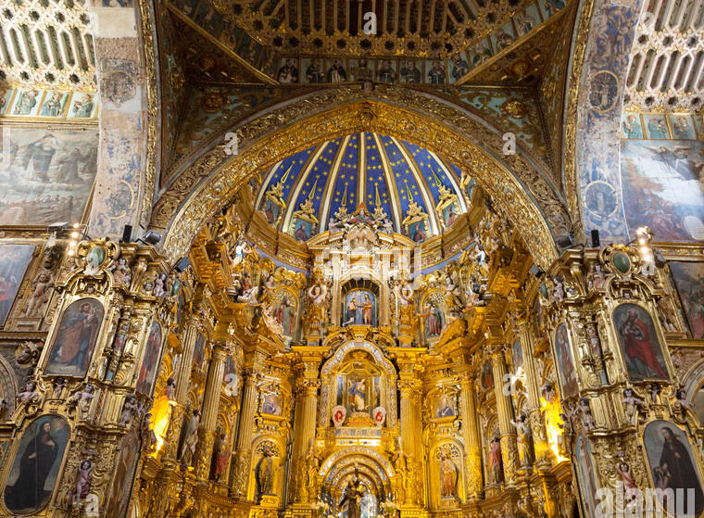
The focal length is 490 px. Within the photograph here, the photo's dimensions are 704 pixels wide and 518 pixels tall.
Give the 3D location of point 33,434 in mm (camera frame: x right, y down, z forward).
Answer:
(-6268, 3511, 9668)

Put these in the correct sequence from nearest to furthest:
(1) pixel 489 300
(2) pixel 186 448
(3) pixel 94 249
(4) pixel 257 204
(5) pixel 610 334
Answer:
(5) pixel 610 334 → (3) pixel 94 249 → (2) pixel 186 448 → (1) pixel 489 300 → (4) pixel 257 204

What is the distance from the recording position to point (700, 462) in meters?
8.81

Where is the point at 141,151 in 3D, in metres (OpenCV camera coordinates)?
(-5.51, -2.74, 13.56)

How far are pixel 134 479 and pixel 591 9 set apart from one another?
15.7m

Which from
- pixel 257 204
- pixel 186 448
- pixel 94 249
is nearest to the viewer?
pixel 94 249

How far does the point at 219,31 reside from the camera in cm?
1504

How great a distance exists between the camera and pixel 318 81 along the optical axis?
15.8 m

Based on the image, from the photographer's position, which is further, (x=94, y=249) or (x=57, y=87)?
(x=57, y=87)

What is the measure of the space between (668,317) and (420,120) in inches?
340

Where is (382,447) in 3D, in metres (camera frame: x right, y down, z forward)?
(1.21, 7.39, 18.43)

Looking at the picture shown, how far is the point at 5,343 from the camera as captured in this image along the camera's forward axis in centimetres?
1150

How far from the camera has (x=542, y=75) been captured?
1492cm

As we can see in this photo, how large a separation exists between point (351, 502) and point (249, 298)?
8762 millimetres

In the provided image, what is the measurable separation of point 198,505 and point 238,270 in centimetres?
888

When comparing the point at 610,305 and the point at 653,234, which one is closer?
the point at 610,305

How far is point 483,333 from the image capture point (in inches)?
727

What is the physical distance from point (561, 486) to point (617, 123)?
976 cm

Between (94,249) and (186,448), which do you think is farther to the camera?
(186,448)

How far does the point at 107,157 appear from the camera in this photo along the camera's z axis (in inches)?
535

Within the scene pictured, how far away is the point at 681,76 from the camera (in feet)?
48.6

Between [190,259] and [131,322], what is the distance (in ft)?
14.9

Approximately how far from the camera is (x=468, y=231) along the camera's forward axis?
842 inches
